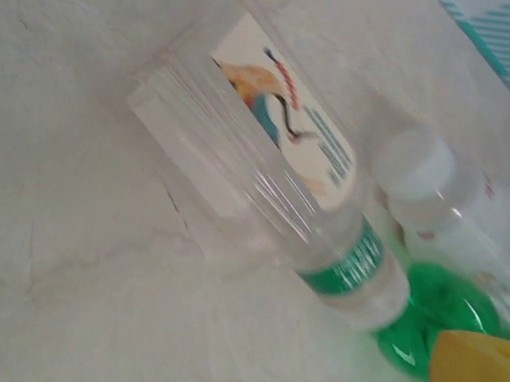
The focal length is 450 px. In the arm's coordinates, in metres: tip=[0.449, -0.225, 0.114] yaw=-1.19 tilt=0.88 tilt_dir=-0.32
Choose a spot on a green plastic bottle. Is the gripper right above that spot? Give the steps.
Green plastic bottle: pixel (445, 302)
Going straight down, the gripper lands at: (59, 319)
Error right in the picture ≈ 0.175 m
Error up in the picture ≈ 0.000 m
Picture right, in the arm's axes = (cos(yaw), sin(yaw)) = (cos(-1.19), sin(-1.19)) = (0.372, -0.928)
Picture up, in the arm's axes = (-sin(yaw), cos(yaw)) = (0.928, 0.372)
Move = error right · picture right + error up · picture up = 0.175 · (0.372, -0.928) + 0.000 · (0.928, 0.372) = (0.065, -0.162) m
Goal = tip + move = (0.449, -0.225) + (0.065, -0.162) = (0.514, -0.387) m
Distance to move = √(0.065² + (-0.162)²) = 0.175 m
Lined up (within 0.02 m)? 0.175 ≥ 0.02, so no
